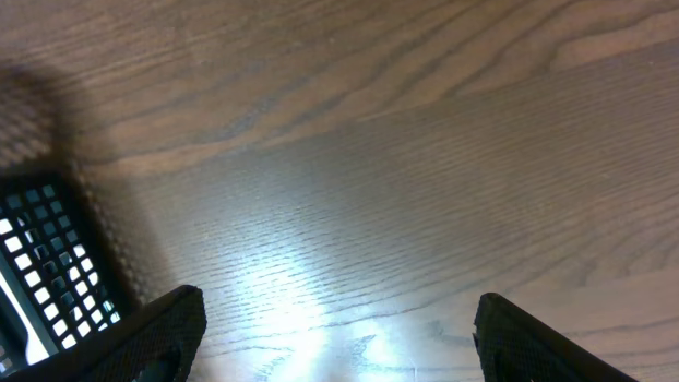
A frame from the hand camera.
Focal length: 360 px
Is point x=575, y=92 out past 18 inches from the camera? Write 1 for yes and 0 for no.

0

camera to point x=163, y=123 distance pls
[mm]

Maybe 267 millimeters.

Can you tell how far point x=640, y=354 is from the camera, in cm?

About 31.2 centimeters from the camera.

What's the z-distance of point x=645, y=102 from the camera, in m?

Roughly 0.259 meters from the viewpoint.

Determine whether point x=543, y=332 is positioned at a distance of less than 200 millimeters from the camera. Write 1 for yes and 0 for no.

1

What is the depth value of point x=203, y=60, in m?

About 0.255 meters.

